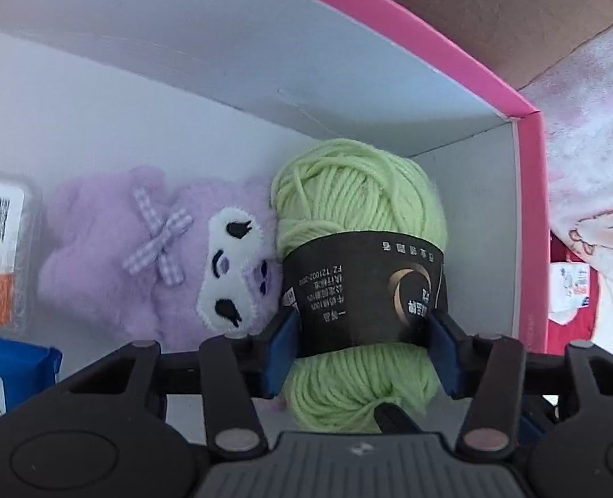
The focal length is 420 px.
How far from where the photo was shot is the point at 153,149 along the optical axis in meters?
0.178

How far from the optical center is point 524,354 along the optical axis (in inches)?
3.40

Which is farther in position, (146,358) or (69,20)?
(69,20)

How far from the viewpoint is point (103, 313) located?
0.443 feet

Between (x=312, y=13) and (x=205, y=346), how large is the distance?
4.17 inches

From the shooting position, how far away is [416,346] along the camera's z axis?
0.451 ft

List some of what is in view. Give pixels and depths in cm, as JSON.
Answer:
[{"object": "green yarn skein", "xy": [361, 277], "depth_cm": 13.3}, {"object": "pink box", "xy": [526, 220], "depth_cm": 15.5}, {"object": "purple plush toy", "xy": [151, 254], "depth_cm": 14.3}]

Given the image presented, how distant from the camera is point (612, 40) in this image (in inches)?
7.17

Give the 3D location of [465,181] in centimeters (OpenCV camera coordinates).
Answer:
(7.4, -3.1, 18.6)

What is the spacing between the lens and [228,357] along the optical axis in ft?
0.309

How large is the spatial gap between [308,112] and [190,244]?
8.8 centimetres

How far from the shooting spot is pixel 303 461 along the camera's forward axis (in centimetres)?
5.9

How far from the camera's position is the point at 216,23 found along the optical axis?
0.135 metres

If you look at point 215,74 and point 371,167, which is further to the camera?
point 215,74

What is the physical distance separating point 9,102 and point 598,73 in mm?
318

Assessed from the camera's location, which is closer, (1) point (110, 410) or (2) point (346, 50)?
(1) point (110, 410)

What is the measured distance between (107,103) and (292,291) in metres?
0.118

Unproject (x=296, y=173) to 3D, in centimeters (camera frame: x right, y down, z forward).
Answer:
(-0.4, -2.8, 15.6)
